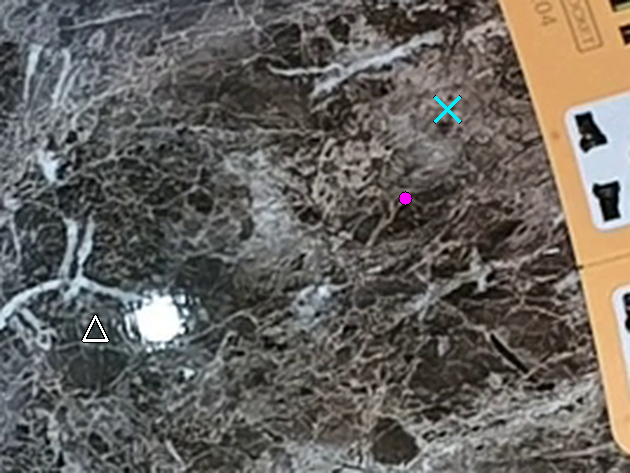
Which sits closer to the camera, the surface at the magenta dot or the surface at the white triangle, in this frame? surface at the magenta dot
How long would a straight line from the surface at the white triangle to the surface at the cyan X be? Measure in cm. 15.6
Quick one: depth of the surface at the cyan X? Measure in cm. 25.6
